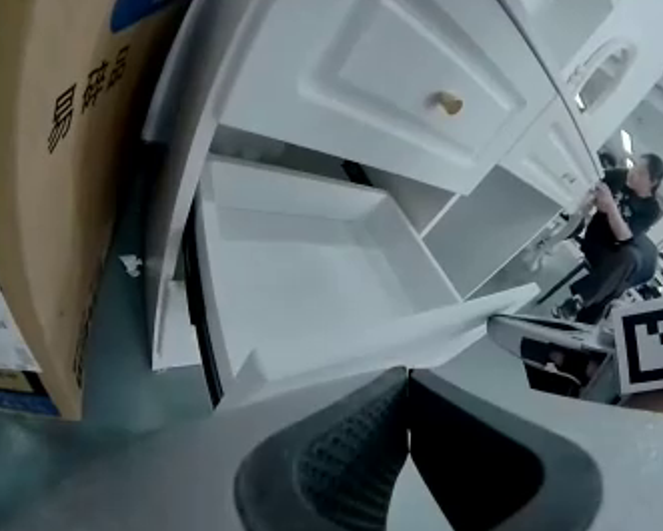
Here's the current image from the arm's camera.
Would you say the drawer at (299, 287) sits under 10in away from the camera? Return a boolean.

false

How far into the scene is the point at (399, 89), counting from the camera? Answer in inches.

approximately 9.8in

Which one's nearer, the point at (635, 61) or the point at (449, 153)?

the point at (449, 153)

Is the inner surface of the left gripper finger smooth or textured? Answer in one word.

Textured

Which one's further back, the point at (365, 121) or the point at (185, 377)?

the point at (185, 377)

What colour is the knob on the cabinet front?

The knob is gold.

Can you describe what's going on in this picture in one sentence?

A gripper is in front of a white cabinet with an empty drawer pulled open, with a cardboard box on the left and a person sitting in the background on the right.

